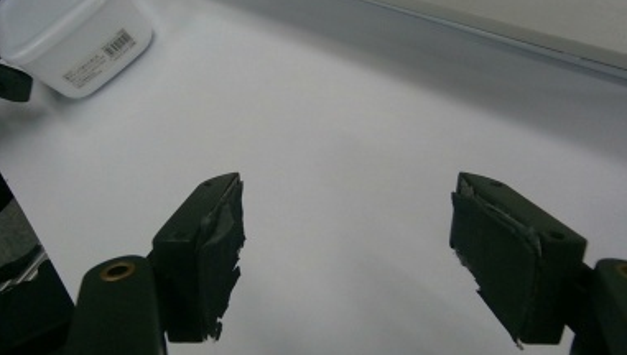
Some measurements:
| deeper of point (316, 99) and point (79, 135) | point (79, 135) |
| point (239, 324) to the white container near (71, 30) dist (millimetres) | 283 |
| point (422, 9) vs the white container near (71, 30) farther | white container near (71, 30) |
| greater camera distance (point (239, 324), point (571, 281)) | point (239, 324) |
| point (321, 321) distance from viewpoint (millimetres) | 182 |
